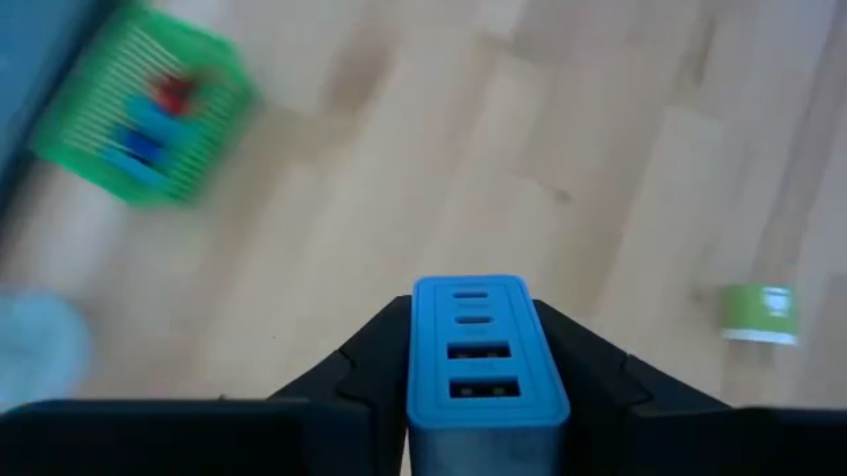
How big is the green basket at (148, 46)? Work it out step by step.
Physical size ≈ 14.9 cm
Opposite edges: (102, 187), (199, 31)
Apparent size = √((199 - 102)² + (187 - 31)²) = 184 px
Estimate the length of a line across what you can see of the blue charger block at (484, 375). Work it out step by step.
Physical size ≈ 2.6 cm
Opposite edges: (409, 375), (557, 375)
Apparent size = 557 - 409 = 148 px
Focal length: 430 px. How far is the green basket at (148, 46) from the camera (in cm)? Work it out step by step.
Depth = focal length · physical size / apparent size = 430 · 14.9 / 184 = 34.8 cm
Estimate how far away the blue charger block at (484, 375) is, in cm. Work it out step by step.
Depth = focal length · physical size / apparent size = 430 · 2.6 / 148 = 7.6 cm
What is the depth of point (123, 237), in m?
0.386
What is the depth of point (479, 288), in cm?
9.8
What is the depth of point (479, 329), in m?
0.086
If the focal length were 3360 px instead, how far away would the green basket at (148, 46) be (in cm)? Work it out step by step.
Depth = focal length · physical size / apparent size = 3360 · 14.9 / 184 = 272.1 cm
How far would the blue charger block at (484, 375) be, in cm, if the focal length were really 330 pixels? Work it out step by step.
Depth = focal length · physical size / apparent size = 330 · 2.6 / 148 = 5.8 cm
